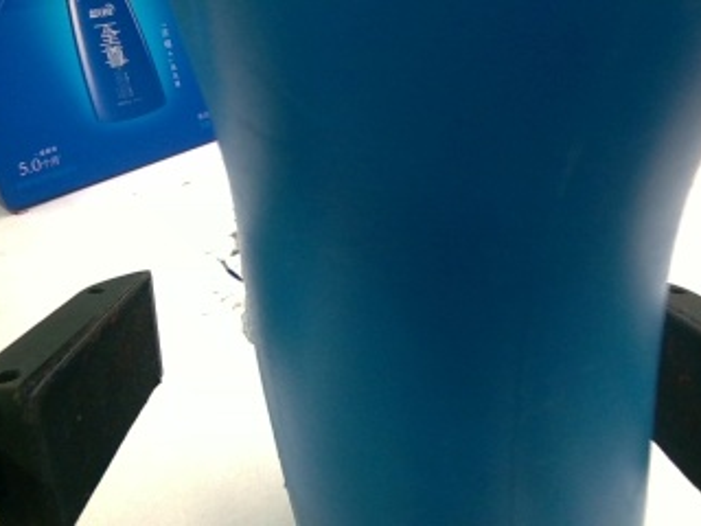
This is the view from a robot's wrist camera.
Prompt: Please report the distance between the lens and the surface at (60,421).
Response: 63 mm

Prompt: How much distance lies between the surface at (193,172) and the surface at (171,288), point to point?
Response: 192 mm

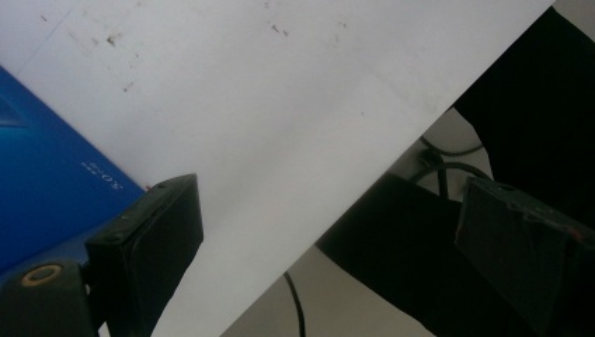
Prompt: Please report the distance between the lens and the surface at (421,202).
Response: 425 mm

Prompt: How much distance lies between the surface at (428,318) and the surface at (421,202), point to point?
Response: 148 mm

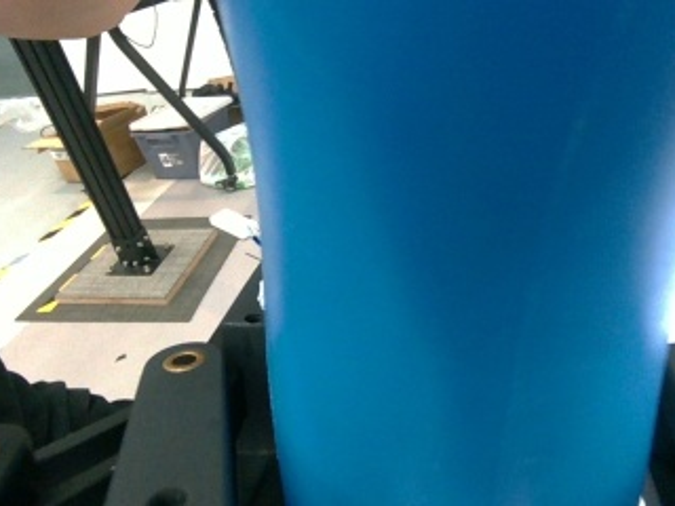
Prompt: Please report the distance between the lens and the surface at (161,287).
Response: 1591 mm

Prompt: How much distance lies between the surface at (89,188) and the blue wall at (465,243), point to point?
Response: 1711 mm

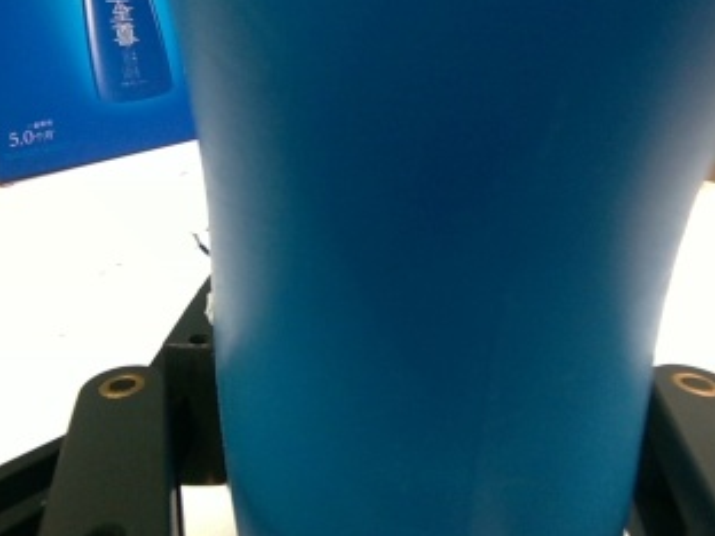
Prompt: Please report the distance between the lens and the surface at (127,124).
Response: 422 mm

Prompt: How much distance lies between the surface at (111,97) and the blue wall at (434,269), point to point?
Response: 438 mm

